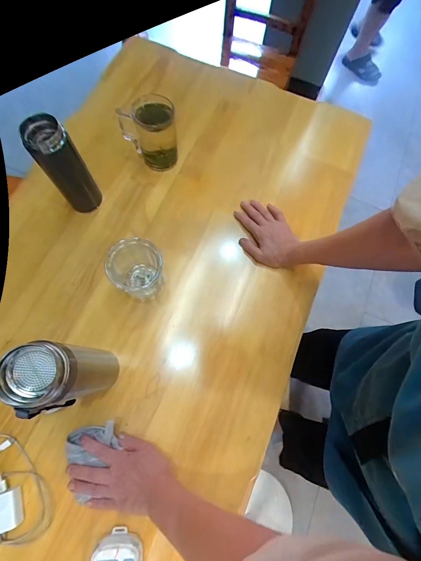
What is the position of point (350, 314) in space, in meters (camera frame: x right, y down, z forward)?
(0.685, 0.165, 1.373)

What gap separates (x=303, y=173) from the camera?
662 millimetres

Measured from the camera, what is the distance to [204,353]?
527mm

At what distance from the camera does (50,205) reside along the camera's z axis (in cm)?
58.5

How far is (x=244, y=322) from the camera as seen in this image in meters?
0.54

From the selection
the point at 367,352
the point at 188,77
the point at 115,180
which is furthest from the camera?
the point at 188,77

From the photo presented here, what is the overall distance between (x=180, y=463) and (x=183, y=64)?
895 millimetres

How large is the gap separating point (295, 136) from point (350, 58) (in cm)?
150.3

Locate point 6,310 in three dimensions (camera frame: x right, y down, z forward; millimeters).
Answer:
(-404, 60, 556)

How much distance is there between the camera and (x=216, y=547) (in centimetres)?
27.1

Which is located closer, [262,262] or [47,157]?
[47,157]

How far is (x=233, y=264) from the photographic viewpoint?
58.4 centimetres

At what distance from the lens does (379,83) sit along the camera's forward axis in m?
1.86

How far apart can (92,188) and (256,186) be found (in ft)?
1.16

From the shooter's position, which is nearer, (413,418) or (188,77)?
(413,418)

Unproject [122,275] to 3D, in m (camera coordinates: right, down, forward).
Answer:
(-0.177, -0.010, 0.559)

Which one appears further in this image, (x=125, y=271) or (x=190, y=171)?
(x=190, y=171)

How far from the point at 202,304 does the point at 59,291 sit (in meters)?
0.29

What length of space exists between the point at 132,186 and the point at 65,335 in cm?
34.7

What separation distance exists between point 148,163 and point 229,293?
34.8 cm

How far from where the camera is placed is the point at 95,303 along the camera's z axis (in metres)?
0.55

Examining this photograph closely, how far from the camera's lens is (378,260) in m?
0.38

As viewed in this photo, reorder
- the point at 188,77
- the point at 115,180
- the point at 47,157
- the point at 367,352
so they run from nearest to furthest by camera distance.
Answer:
1. the point at 47,157
2. the point at 367,352
3. the point at 115,180
4. the point at 188,77
